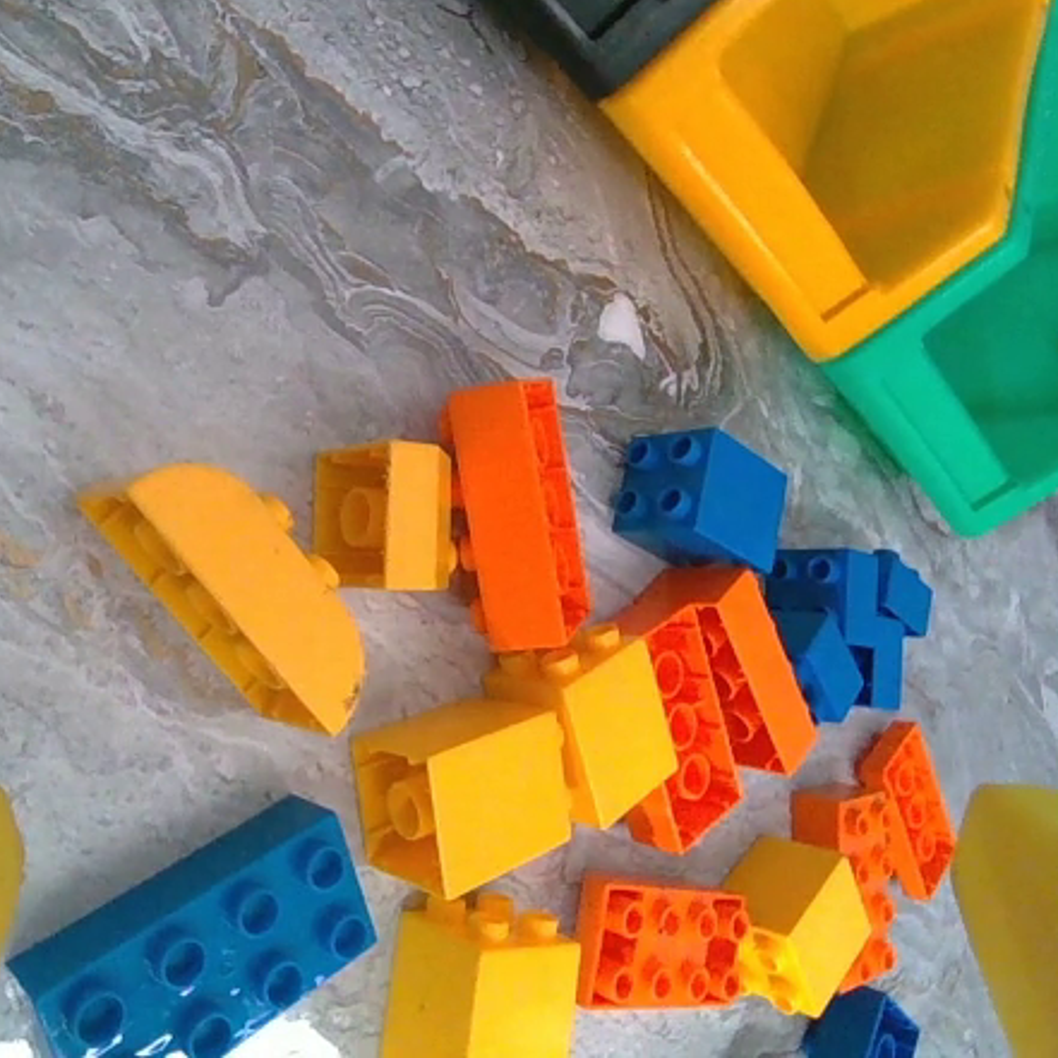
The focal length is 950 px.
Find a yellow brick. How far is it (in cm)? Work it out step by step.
Position in the image: (226, 591)
Edges: (149, 471), (356, 704)
Span in the image = sqrt((356 - 149)^2 + (704 - 471)^2) = 312 px
True span ≈ 6.1 cm
Distance from the camera = focal length * true span / span in the image = 950 * 6.1 / 312 = 18.6 cm
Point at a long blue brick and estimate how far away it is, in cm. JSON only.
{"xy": [185, 946], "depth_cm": 17.5}
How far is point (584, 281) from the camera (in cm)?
28.4
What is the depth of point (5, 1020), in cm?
17.3
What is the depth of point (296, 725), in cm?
21.4
